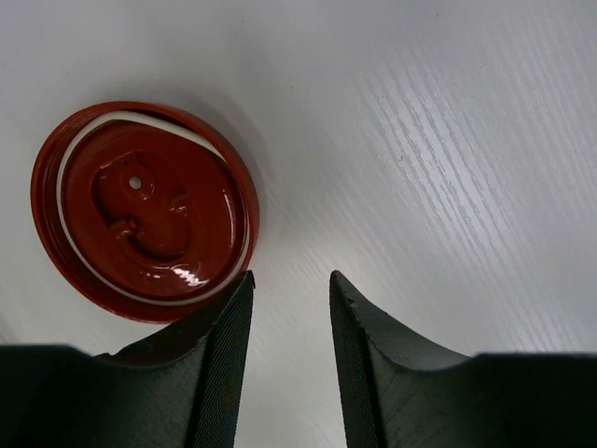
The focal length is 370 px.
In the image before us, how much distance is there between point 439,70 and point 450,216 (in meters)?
0.069

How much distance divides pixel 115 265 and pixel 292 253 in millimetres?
98

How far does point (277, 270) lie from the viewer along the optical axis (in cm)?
20.1

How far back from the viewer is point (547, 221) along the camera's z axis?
179mm

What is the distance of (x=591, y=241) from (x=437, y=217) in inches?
3.04

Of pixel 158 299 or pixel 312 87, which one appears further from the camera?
pixel 158 299

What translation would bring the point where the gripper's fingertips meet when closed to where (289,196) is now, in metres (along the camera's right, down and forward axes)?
(-0.001, -0.036, 0.038)

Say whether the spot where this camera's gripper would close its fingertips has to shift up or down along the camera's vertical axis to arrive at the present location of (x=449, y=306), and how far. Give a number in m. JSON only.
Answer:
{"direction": "down", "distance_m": 0.023}

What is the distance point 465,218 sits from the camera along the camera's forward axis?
0.182 meters

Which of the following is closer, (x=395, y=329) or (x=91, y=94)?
(x=395, y=329)

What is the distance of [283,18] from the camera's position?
16.1cm

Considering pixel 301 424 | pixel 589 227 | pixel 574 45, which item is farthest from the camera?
pixel 301 424

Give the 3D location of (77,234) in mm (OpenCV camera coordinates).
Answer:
(-120, 4, 197)

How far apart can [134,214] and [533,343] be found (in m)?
0.230

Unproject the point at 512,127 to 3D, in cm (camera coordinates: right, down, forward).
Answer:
(9.8, -4.6, 16.6)

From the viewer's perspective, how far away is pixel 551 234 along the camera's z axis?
181 mm

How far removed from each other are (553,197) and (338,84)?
0.117m

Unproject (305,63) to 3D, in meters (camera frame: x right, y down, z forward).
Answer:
(0.003, -0.075, 0.166)

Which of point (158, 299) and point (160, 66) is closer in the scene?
point (160, 66)

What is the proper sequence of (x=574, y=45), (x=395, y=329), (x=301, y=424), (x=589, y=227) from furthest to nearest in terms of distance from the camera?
1. (x=301, y=424)
2. (x=589, y=227)
3. (x=574, y=45)
4. (x=395, y=329)

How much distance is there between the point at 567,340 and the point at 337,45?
0.650 feet

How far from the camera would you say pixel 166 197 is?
0.189 meters

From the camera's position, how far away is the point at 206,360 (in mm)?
71

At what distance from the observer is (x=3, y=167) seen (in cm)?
19.7

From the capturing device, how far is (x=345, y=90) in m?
0.168

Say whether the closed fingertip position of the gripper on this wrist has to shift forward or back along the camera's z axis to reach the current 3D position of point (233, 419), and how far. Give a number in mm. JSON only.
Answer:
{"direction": "back", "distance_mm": 44}

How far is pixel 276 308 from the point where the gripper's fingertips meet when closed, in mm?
66
